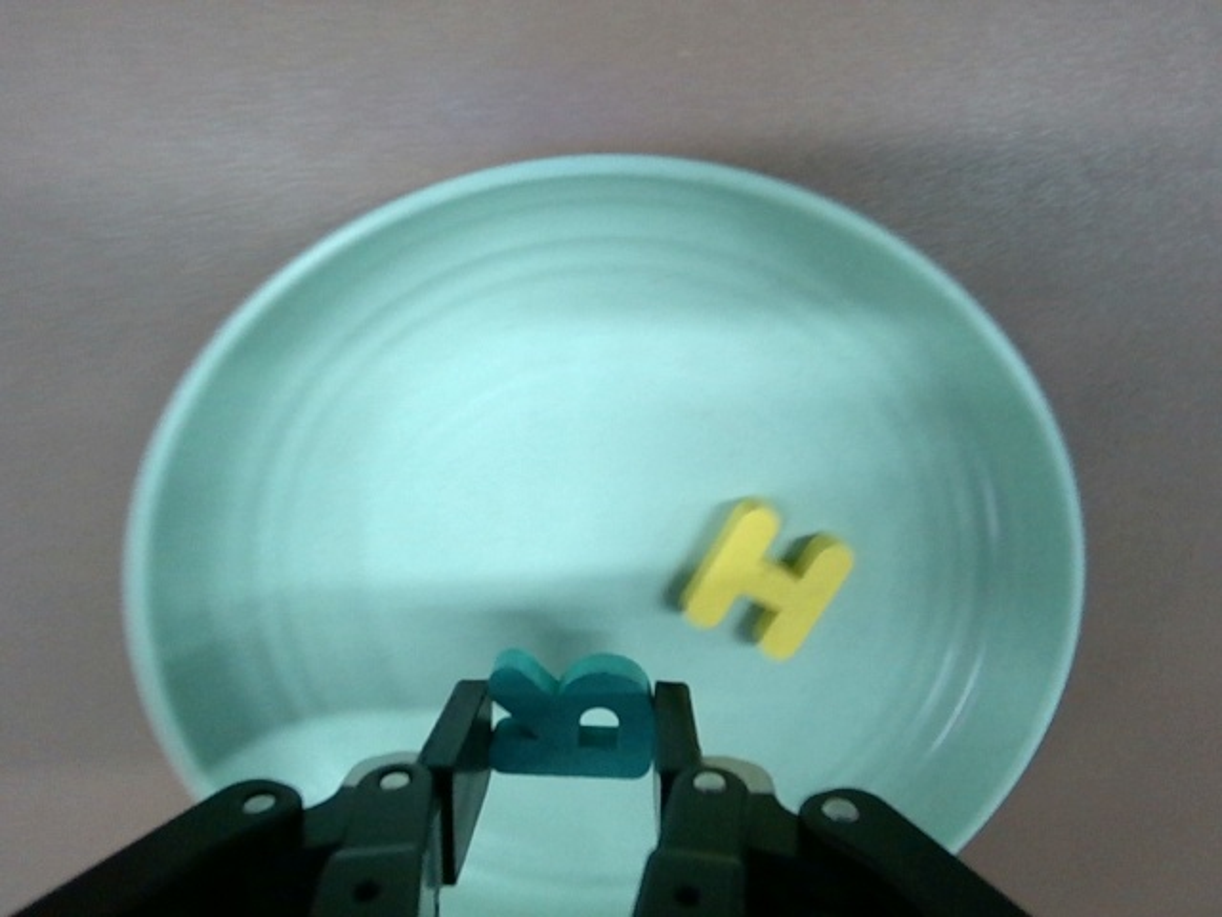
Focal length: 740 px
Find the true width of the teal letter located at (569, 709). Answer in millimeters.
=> Around 30 millimeters.
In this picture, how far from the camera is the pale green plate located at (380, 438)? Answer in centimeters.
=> Around 16.5 centimeters.
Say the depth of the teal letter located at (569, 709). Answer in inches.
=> Around 5.8 inches.
